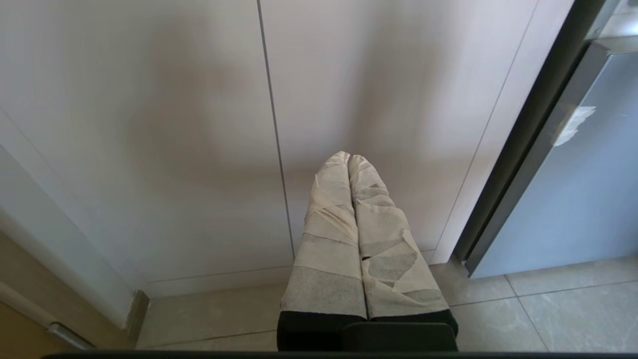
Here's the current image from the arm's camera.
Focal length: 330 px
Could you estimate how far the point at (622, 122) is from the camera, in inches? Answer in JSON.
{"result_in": 24.9}
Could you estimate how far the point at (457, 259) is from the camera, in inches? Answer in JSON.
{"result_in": 43.8}
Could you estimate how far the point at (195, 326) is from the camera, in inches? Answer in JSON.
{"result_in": 37.2}
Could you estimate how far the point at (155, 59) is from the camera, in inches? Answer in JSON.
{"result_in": 19.3}
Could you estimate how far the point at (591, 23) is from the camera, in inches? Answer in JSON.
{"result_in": 21.6}
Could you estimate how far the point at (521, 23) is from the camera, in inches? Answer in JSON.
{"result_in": 21.4}
